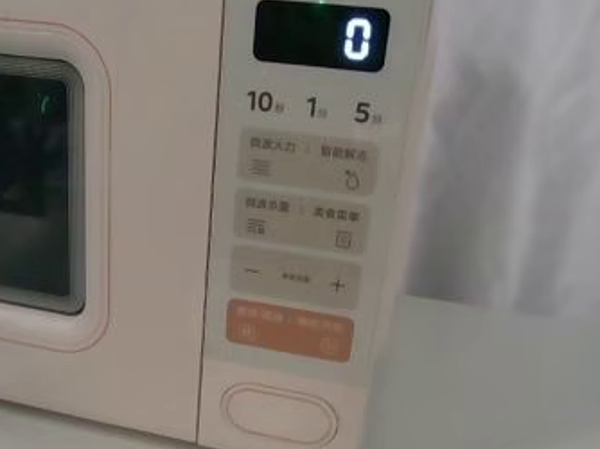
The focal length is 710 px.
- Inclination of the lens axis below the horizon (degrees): 19
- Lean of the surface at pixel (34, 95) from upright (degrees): 4
